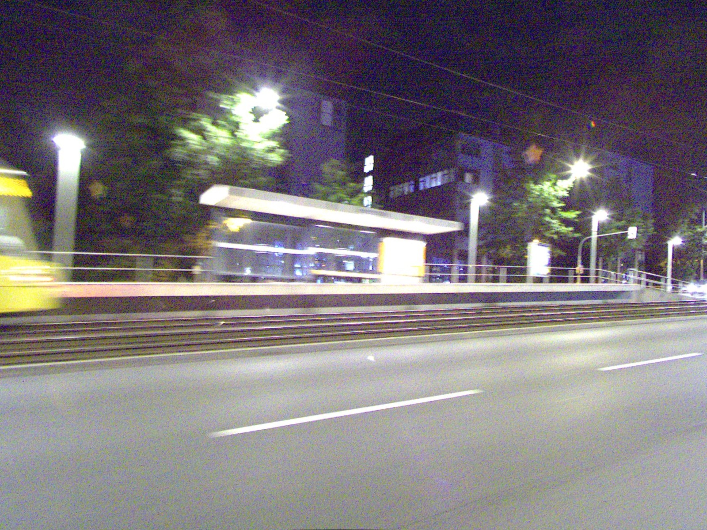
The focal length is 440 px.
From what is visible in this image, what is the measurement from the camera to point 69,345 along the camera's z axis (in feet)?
25.7

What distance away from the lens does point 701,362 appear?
7.21m

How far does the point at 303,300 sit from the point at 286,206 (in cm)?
347

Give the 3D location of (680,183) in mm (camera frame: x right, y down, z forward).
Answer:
(43262, -10392, 58871)

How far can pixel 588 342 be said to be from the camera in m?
8.92

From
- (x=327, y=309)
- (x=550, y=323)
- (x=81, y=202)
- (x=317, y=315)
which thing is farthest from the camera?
(x=81, y=202)

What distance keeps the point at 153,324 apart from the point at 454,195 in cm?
4904

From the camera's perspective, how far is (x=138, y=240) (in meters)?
30.1

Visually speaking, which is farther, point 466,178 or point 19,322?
point 466,178

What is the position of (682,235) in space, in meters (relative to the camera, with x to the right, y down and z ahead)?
(43.00, -3.67, 58.12)

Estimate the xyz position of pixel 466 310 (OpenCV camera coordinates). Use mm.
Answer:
(4186, 1627, 16222)

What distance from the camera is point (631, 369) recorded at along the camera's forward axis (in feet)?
21.9

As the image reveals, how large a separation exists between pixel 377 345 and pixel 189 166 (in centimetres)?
1831

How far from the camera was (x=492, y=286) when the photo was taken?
20.1 meters

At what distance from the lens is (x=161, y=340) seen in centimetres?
747

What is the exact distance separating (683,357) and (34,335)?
1219 cm

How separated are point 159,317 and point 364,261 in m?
54.8

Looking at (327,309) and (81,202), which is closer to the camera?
(327,309)

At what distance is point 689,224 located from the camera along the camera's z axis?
57.7m

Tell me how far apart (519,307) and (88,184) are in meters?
26.8

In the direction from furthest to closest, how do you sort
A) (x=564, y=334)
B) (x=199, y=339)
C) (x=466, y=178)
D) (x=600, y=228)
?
(x=466, y=178) → (x=600, y=228) → (x=564, y=334) → (x=199, y=339)

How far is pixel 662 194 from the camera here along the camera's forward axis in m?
59.9
